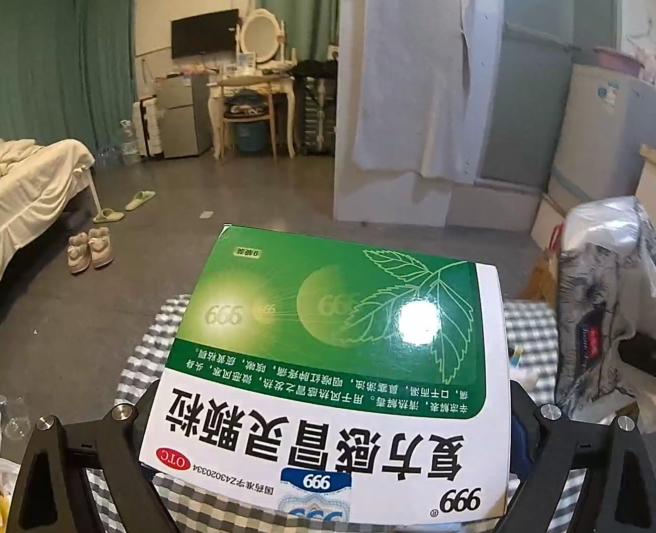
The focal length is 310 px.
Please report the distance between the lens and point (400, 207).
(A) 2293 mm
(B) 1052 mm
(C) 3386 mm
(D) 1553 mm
D
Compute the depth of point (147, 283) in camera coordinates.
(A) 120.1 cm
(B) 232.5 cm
A
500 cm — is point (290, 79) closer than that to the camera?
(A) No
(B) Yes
B
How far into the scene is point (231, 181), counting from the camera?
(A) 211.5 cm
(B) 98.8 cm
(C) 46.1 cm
A
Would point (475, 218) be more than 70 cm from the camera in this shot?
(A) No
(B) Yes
B
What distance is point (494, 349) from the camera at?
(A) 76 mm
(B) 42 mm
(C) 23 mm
A
